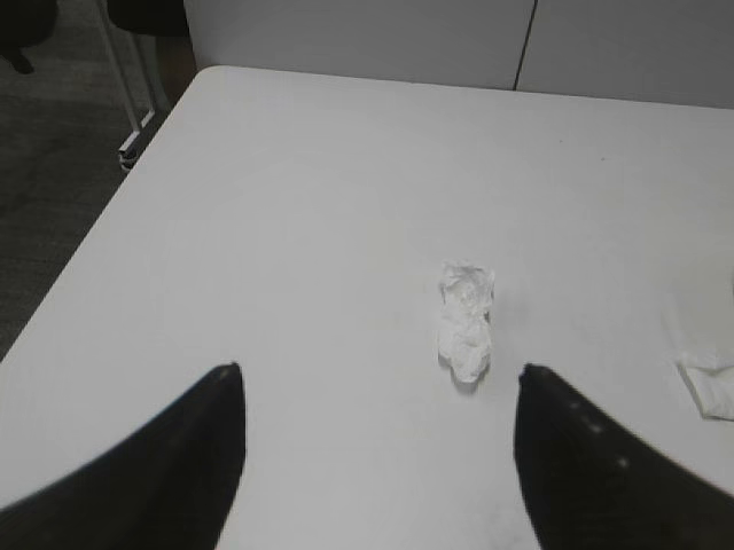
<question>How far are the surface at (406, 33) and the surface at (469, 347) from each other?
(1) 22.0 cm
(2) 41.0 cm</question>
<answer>(2)</answer>
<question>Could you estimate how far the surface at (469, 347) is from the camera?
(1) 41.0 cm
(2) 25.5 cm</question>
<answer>(1)</answer>
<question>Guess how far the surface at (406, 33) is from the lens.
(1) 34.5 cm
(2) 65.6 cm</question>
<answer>(2)</answer>
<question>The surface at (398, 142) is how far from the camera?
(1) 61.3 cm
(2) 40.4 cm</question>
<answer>(1)</answer>
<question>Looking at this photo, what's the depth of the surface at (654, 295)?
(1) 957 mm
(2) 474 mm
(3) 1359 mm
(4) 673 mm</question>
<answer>(2)</answer>
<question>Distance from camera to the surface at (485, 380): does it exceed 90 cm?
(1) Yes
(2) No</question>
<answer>(2)</answer>
